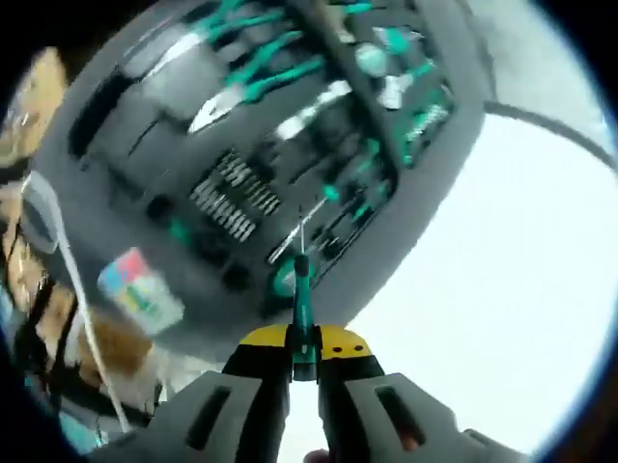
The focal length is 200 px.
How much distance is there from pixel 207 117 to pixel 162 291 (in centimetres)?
19.6

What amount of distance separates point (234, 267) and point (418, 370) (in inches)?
16.34

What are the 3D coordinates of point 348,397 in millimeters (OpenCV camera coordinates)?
(13, 51, 46)

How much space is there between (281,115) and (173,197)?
0.435ft

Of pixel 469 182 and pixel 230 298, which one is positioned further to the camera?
pixel 469 182

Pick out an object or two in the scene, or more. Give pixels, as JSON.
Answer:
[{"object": "small green-handled screwdriver", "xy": [300, 289]}, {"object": "open toolbox", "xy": [126, 145]}]

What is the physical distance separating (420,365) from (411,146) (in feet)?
1.415

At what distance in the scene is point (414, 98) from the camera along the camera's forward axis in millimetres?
251

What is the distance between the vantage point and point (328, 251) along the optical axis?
0.945 feet

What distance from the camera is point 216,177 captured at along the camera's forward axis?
0.177 meters

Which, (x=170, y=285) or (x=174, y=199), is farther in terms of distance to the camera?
(x=170, y=285)

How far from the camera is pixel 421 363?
314 mm

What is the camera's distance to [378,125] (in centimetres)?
23.7

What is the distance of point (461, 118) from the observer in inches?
15.23

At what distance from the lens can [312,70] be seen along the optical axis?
172 millimetres

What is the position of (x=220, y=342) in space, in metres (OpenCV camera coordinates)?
(-0.137, 0.178, 0.269)

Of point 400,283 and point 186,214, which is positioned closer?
point 186,214

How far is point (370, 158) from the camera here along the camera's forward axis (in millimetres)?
259
